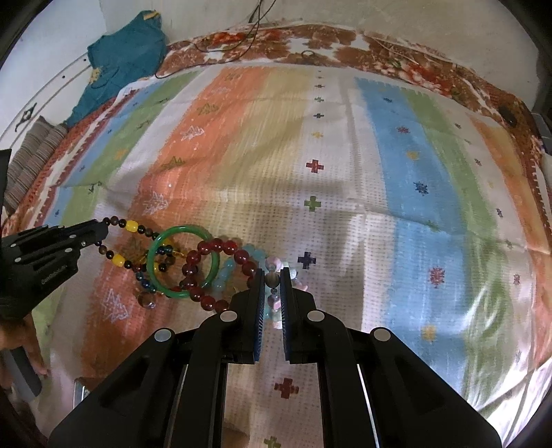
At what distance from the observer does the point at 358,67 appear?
416 millimetres

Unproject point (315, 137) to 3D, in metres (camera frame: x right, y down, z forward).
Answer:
(0.053, -0.116, 0.261)

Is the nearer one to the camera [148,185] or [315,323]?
[315,323]

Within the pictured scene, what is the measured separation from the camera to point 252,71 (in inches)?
15.44

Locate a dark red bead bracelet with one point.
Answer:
(221, 248)

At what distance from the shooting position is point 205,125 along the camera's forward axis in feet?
0.97

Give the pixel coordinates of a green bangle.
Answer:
(183, 262)

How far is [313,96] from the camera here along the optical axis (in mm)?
321

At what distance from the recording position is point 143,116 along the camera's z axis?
0.34m

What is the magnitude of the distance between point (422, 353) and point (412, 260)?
3.69 inches

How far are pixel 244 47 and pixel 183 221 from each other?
61.7 centimetres

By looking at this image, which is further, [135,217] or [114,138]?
[114,138]

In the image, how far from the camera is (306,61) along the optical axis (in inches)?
16.87

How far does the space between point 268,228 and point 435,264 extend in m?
0.18

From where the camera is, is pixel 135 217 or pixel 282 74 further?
pixel 282 74

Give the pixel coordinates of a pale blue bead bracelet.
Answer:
[226,272]

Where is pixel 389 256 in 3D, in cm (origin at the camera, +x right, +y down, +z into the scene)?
(10.6, 2.9, 17.7)

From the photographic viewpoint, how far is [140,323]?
16.3cm

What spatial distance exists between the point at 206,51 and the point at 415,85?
652mm

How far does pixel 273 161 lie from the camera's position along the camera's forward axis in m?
0.24
